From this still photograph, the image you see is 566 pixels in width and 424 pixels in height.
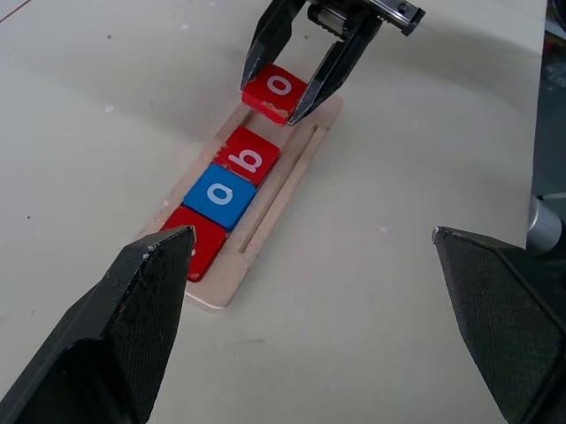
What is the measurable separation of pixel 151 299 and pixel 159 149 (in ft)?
0.494

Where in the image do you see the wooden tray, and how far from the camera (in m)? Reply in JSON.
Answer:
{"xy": [270, 201], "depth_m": 0.201}

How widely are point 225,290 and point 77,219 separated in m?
0.085

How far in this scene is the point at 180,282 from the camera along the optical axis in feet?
0.292

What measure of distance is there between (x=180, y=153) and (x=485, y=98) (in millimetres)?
242

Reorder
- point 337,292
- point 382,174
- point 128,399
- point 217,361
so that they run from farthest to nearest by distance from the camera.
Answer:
point 382,174
point 337,292
point 217,361
point 128,399

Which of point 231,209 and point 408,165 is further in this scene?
point 408,165

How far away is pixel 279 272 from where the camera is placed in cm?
18.7

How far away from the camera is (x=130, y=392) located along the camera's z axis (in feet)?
0.207

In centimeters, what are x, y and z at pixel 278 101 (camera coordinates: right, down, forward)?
(-0.3, -6.4, 19.7)

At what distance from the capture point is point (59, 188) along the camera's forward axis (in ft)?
0.600

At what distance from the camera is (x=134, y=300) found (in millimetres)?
64

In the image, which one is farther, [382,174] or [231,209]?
[382,174]

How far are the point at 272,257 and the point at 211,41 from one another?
0.537 feet

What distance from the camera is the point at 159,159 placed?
20.1cm

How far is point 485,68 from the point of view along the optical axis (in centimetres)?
29.4

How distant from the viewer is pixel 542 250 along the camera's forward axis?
1.128ft

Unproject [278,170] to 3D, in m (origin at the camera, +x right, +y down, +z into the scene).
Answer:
(-0.003, -0.026, 0.210)
